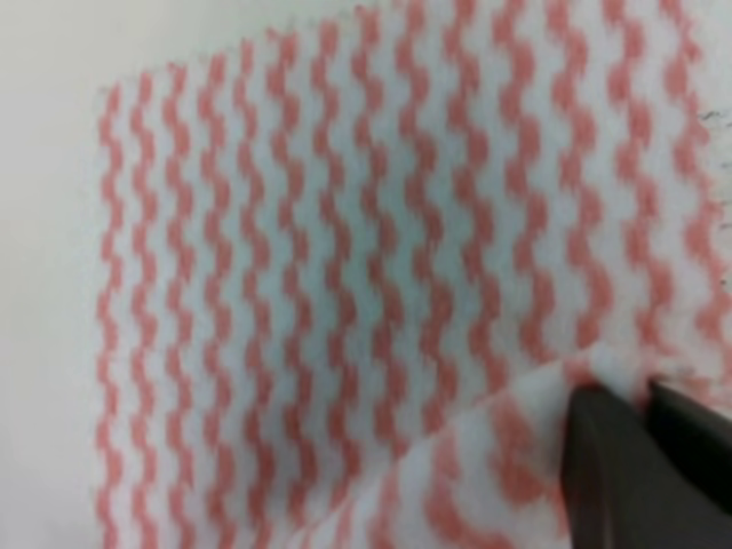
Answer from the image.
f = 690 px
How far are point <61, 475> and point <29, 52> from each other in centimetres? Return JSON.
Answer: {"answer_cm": 15.4}
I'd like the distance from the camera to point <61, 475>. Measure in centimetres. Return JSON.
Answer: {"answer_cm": 23.1}
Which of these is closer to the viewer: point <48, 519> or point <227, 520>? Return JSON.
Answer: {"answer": "point <227, 520>"}
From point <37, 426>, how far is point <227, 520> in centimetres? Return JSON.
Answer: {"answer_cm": 8.6}
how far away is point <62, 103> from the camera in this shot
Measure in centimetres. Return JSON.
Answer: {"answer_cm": 25.2}
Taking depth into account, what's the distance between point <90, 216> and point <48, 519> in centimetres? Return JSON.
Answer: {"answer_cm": 10.1}
